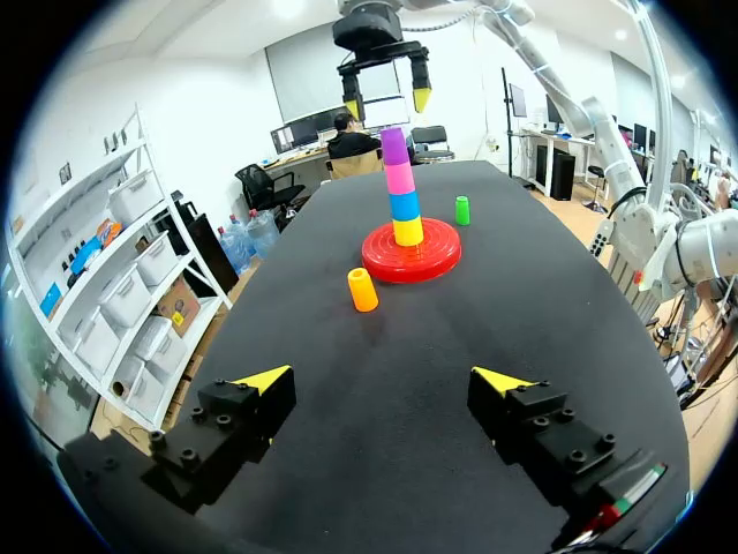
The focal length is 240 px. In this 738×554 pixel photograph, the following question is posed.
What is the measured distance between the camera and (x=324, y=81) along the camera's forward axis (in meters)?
2.346

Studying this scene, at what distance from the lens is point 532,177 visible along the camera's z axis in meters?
2.602

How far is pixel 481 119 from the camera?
100.11 inches

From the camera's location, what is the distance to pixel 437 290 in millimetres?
335

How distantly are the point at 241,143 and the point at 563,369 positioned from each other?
3115 mm

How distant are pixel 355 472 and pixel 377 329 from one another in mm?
175

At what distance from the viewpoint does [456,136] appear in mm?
2765

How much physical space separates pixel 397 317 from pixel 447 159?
2.152 metres

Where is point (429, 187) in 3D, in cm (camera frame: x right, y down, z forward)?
(14.2, -27.3, 65.7)

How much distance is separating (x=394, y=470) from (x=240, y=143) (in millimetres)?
3057

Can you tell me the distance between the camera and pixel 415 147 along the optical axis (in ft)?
7.268

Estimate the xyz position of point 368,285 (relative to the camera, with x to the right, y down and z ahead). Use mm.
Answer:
(-16, 5, 316)

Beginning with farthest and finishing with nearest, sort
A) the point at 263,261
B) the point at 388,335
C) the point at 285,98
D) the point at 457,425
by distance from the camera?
the point at 285,98 > the point at 263,261 > the point at 388,335 > the point at 457,425

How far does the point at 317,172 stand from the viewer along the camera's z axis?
2849mm

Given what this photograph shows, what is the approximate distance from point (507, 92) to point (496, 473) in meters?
3.276

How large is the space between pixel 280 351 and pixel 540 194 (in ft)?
10.428

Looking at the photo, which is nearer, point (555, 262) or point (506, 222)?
point (555, 262)

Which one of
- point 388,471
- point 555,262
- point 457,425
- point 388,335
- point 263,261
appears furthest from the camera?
point 263,261

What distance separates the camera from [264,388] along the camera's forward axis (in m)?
0.077

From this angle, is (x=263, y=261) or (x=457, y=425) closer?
(x=457, y=425)

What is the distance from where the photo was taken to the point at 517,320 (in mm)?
263

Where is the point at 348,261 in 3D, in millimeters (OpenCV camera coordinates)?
(-58, -37, 439)

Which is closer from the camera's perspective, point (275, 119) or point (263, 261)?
point (263, 261)
